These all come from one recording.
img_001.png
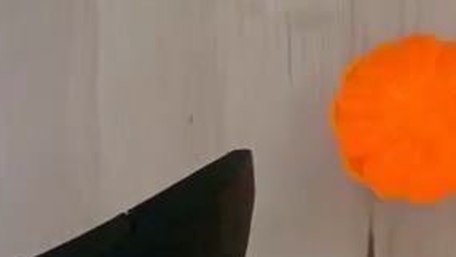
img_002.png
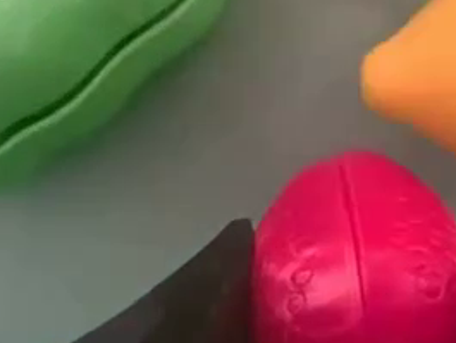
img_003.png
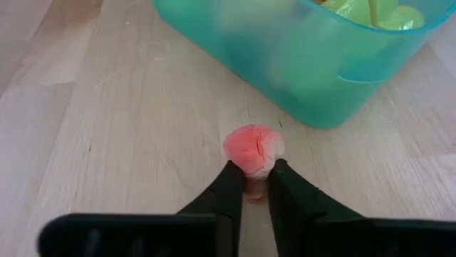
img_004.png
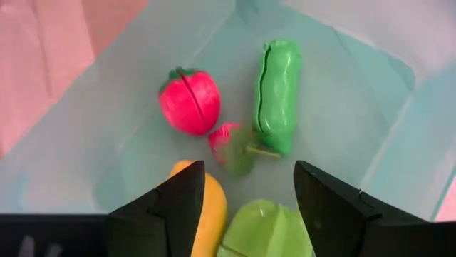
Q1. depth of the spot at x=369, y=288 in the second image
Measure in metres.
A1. 0.078 meters

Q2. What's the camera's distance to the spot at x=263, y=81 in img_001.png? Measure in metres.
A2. 0.183 meters

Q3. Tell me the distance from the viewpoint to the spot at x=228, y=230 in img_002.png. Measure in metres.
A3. 0.106 meters

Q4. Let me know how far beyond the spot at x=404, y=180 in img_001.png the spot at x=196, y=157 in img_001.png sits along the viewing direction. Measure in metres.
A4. 0.042 meters

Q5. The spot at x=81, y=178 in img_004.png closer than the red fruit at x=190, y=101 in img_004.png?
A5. No

